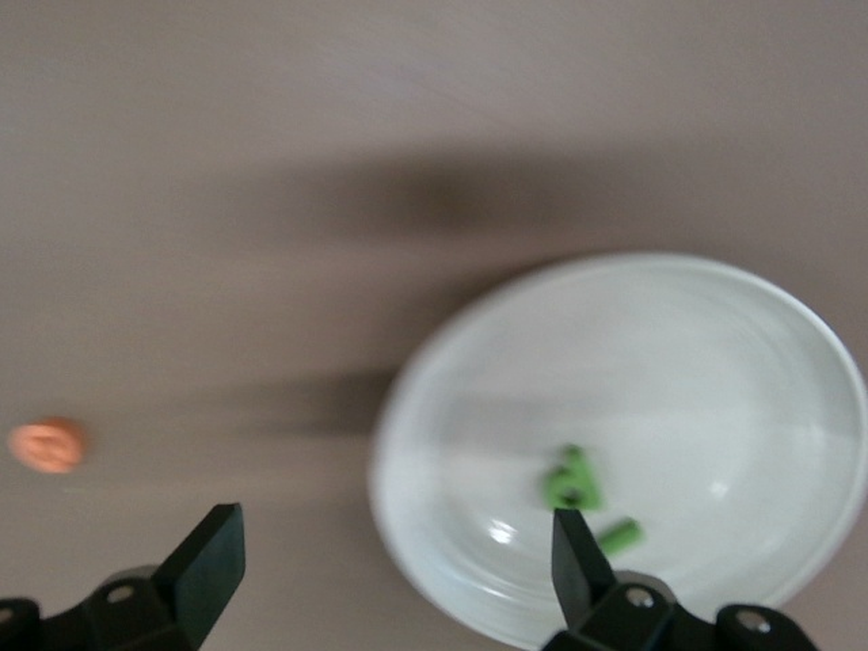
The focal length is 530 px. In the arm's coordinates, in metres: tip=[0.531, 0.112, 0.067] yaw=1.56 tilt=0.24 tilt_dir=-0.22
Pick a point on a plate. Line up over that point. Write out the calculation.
Plate: at (709, 399)
Spot straight below the gripper: (416, 423)
Offset right in the image ≈ 0.123 m
Offset up in the image ≈ 0.006 m
Image right, in the arm's axes = (cos(yaw), sin(yaw)) = (cos(1.56), sin(1.56)) = (0.011, 1.000)
Image up, in the arm's axes = (-sin(yaw), cos(yaw)) = (-1.000, 0.011)
Move = offset right × image right + offset up × image up = 0.123 × (0.011, 1.000) + 0.006 × (-1.000, 0.011) = (-0.005, 0.123) m
Goal = tip + move = (0.531, 0.112) + (-0.005, 0.123) = (0.526, 0.235) m
Distance to move = √((-0.005)² + 0.123²) = 0.123 m
Lined up before moving (within 0.02 m)? 0.123 ≥ 0.02, so no
